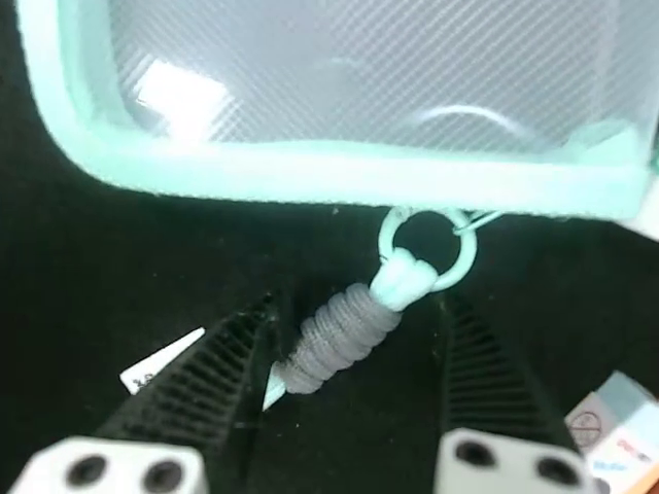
In this image, the depth of pixel (587, 457) is roughly 12 centimetres.
In camera coordinates, pixel (406, 263) has a depth of 11 centimetres.
The camera is separated from pixel (563, 141) by 11 centimetres.
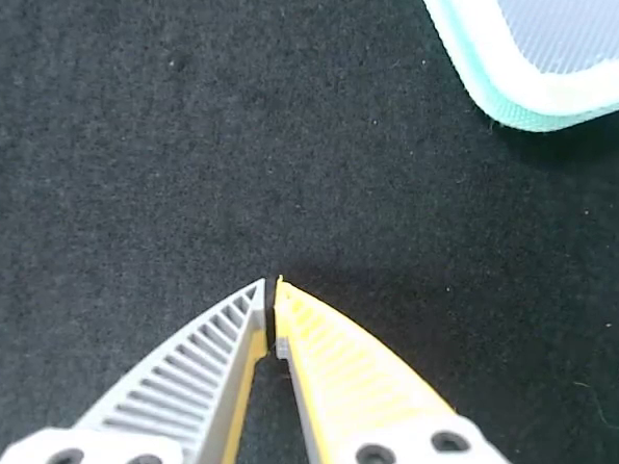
In this image, the depth of pixel (466, 265) is roughly 16 centimetres.
In camera coordinates, pixel (164, 93) has a depth of 16 centimetres.
The camera is separated from pixel (17, 273) by 16 centimetres.
